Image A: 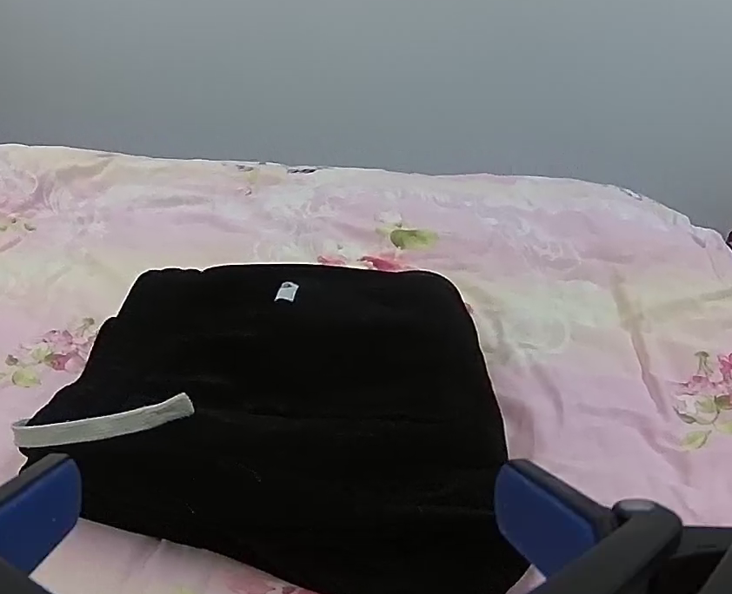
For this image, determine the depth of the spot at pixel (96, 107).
2.227 m

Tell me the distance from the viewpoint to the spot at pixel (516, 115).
1.961 m

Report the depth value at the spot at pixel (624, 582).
0.071 m

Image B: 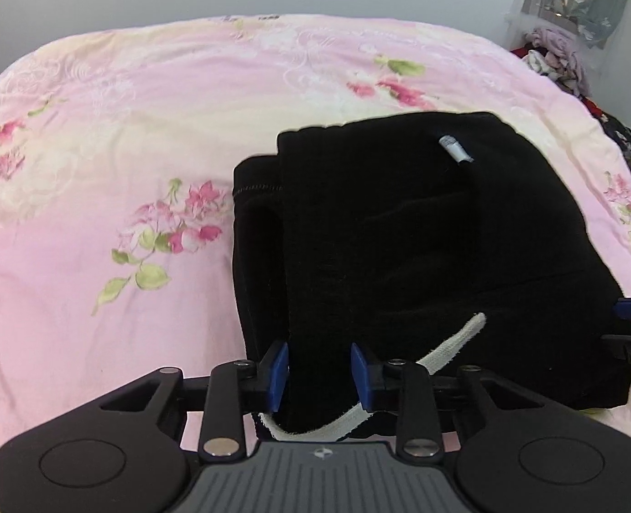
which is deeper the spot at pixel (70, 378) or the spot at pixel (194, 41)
the spot at pixel (194, 41)

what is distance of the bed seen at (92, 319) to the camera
0.228 m

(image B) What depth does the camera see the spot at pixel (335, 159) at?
0.216 m

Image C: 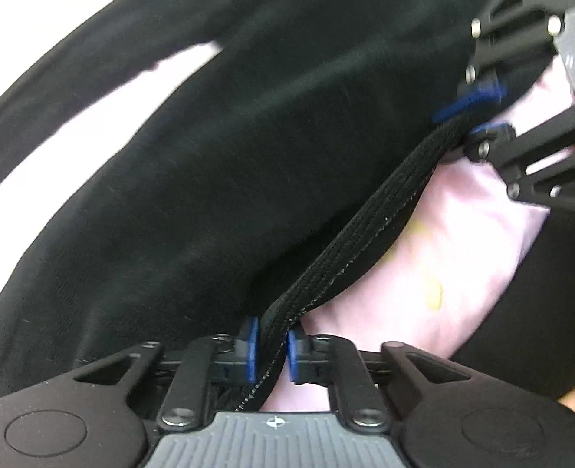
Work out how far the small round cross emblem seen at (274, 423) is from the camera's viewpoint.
0.059 m

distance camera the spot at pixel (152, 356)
0.086 m

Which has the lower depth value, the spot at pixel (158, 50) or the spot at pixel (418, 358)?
the spot at pixel (418, 358)

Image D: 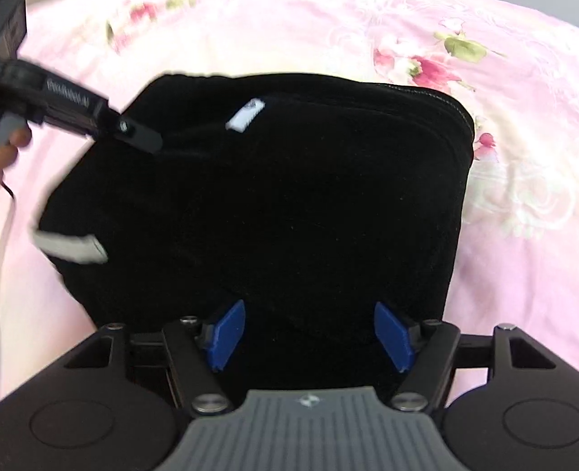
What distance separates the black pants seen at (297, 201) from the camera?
0.192 m

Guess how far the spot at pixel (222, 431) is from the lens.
0.050 m

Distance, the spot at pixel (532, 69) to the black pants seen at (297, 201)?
0.397 m

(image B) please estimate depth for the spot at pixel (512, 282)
0.200 m

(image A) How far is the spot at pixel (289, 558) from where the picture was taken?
0.346 m

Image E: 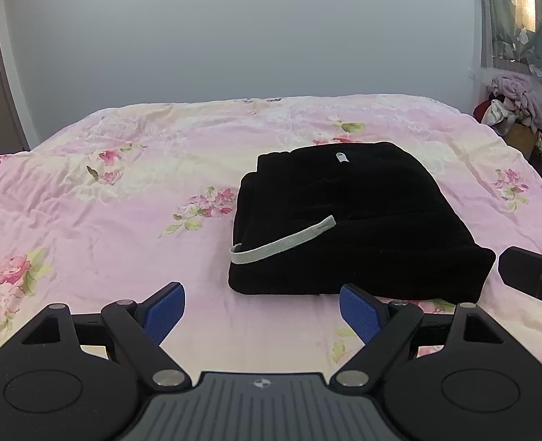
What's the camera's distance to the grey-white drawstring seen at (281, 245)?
0.355 m

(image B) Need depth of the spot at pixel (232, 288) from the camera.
0.257 m

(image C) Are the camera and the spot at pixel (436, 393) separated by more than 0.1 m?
no

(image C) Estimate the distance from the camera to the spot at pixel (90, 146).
0.250 m

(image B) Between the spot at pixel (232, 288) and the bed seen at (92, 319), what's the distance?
0.122 m

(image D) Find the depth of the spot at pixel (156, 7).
0.522 m

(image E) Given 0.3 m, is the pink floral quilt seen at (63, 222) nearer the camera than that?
no

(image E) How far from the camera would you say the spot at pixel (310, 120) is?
0.779 m

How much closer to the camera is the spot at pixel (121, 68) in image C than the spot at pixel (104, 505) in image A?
0.123 m

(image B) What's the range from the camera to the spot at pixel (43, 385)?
0.191 m

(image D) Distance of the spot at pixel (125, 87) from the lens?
0.445 m

